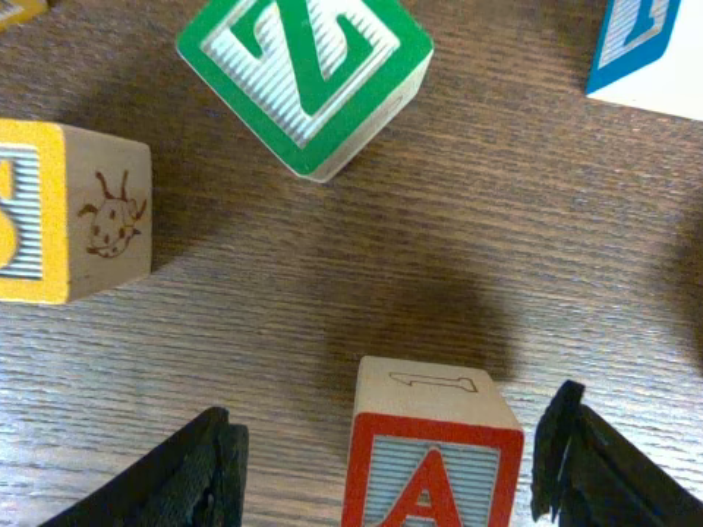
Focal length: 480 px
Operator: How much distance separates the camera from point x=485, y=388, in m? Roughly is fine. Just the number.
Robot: 0.10
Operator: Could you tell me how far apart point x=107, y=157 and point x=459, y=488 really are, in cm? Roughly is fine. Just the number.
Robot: 9
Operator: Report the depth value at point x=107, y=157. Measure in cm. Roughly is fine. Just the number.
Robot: 9
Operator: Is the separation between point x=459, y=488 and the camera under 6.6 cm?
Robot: No.
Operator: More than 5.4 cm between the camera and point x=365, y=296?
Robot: Yes.
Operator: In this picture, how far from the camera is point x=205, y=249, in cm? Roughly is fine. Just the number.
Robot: 11
